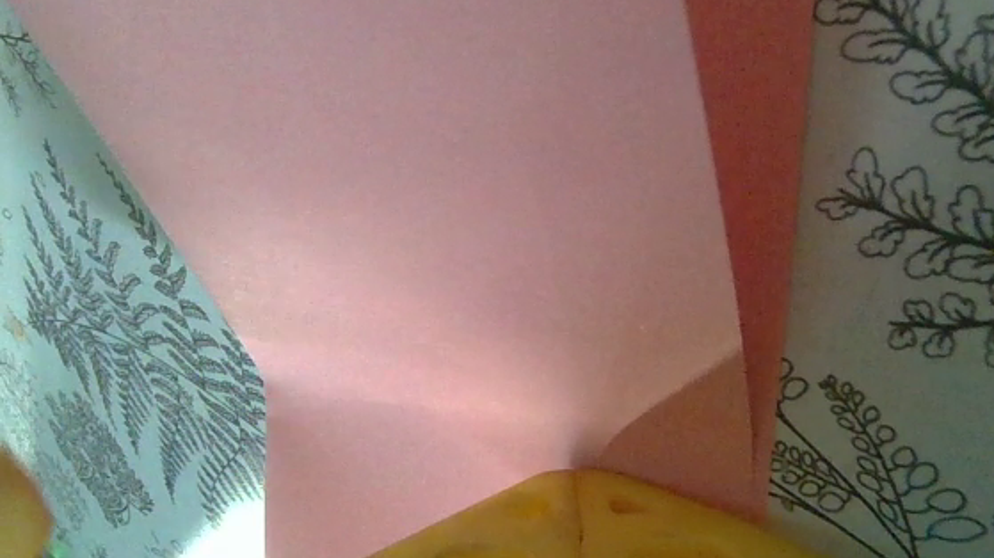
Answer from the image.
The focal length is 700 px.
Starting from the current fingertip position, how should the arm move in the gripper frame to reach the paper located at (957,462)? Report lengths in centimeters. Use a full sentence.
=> The three-part move needed to put the fingertips on the paper located at (957,462) is 3 centimeters to the right, 3 centimeters up and 2 centimeters back.
